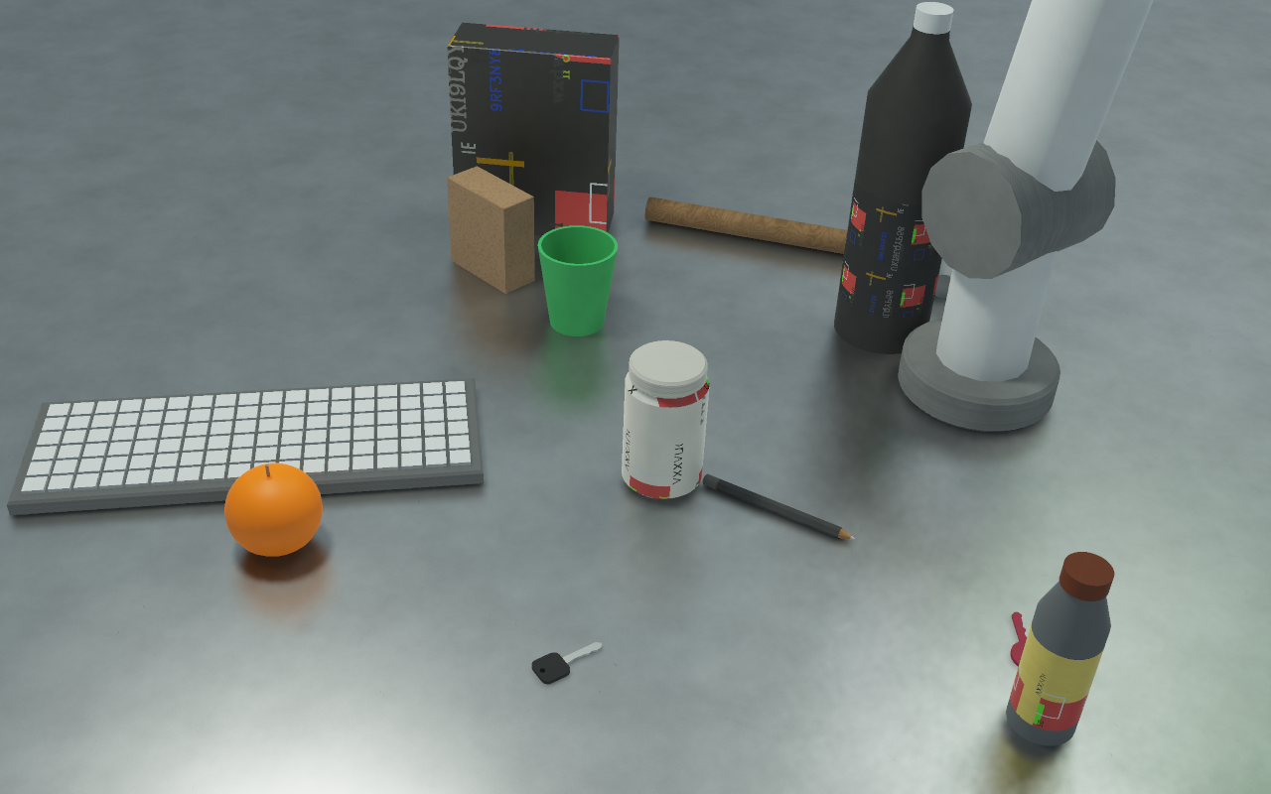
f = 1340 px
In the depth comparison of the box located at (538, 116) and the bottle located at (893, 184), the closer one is the bottle.
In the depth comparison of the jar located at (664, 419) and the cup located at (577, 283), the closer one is the jar.
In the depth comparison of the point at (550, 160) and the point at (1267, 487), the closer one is the point at (1267, 487).
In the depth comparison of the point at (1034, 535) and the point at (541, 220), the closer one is the point at (1034, 535).
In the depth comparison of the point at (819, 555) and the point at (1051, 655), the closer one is the point at (1051, 655).
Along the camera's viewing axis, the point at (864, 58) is one hundred eighty-two centimetres out.
